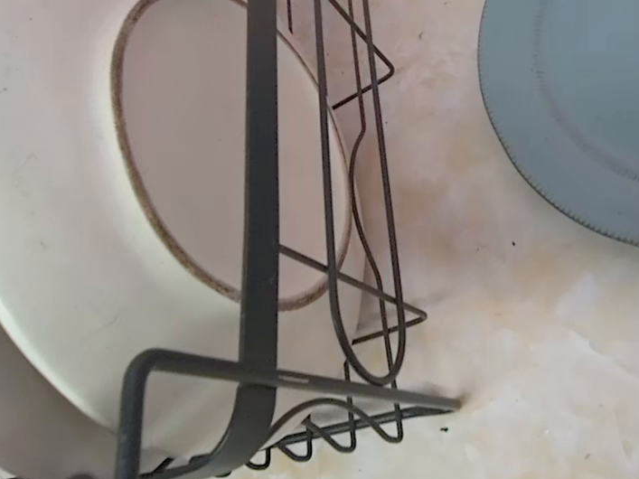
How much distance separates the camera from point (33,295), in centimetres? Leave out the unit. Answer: 18.6
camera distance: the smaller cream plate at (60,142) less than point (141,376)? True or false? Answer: False
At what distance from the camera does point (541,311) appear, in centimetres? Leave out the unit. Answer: 27.7
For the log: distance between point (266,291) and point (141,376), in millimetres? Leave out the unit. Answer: 46
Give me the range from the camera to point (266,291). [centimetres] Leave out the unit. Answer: 17.8
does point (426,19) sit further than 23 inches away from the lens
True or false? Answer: False
